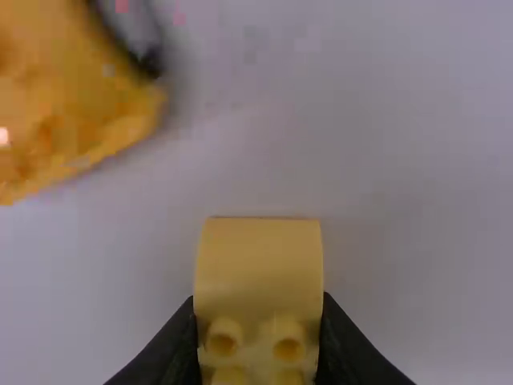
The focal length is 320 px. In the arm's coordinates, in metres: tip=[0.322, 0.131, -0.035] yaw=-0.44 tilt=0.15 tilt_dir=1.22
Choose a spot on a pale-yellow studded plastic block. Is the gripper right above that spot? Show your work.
Pale-yellow studded plastic block: at (258, 257)
Spot straight below the gripper: (259, 311)
Gap right in the picture ~ 0.000 m
Gap up in the picture ~ 0.023 m
Picture right, in the arm's axes = (cos(yaw), sin(yaw)) = (cos(-0.44), sin(-0.44)) = (0.905, -0.426)
Picture up, in the arm's axes = (-sin(yaw), cos(yaw)) = (0.426, 0.905)
Move = gap right * picture right + gap up * picture up = 0.000 * (0.905, -0.426) + 0.023 * (0.426, 0.905) = (0.010, 0.021) m
New position = tip + move = (0.322, 0.131) + (0.010, 0.021) = (0.332, 0.152) m
Length of the move = sqrt(0.010**2 + 0.021**2) = 0.023 m
Lined up (within 0.02 m)? 0.023 >= 0.02, so no
